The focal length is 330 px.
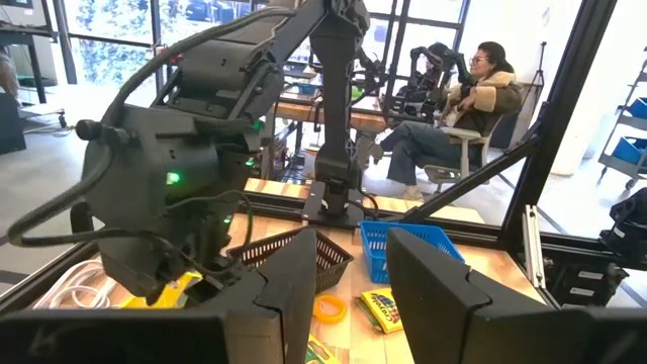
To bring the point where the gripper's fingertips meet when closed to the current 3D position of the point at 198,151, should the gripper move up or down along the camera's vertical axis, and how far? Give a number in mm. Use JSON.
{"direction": "up", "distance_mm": 42}

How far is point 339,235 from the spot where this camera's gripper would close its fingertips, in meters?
0.540

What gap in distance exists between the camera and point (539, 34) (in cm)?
339.7

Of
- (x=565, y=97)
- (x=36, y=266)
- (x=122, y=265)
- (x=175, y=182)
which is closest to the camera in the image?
(x=175, y=182)

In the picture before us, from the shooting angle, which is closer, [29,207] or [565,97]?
[565,97]

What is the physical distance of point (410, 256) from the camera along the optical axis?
8.4 centimetres

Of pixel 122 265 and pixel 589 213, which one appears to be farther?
pixel 589 213

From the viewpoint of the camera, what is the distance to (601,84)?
3283 mm

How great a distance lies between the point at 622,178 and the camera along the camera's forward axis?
385.4 centimetres

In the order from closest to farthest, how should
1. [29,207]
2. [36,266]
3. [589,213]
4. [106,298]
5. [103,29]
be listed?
[106,298] → [36,266] → [29,207] → [589,213] → [103,29]

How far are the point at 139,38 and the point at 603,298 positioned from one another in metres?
4.924

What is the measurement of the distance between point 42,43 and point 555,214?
5691mm

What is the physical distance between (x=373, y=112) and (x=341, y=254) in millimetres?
1646

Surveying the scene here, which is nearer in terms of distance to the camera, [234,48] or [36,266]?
[234,48]

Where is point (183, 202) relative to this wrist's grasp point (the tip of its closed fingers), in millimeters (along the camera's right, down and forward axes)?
(-107, -7, 114)

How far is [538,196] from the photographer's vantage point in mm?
608

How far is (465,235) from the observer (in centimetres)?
67.8

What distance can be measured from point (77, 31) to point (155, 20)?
1060mm

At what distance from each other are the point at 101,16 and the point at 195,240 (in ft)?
16.573

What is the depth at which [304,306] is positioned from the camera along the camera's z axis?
8.1 centimetres

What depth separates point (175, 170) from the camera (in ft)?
0.669

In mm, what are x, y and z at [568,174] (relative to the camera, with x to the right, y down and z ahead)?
(2707, -118, 3607)

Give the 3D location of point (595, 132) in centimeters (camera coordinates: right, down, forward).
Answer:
(294.6, -56.7, 352.5)

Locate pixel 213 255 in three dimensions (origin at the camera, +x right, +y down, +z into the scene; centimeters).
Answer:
(-10.1, 6.4, 29.6)

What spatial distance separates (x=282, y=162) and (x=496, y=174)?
2.057m

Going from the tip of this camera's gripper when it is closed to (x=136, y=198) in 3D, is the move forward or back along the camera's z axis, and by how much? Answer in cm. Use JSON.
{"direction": "forward", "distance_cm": 8.7}

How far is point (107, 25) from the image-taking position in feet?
13.204
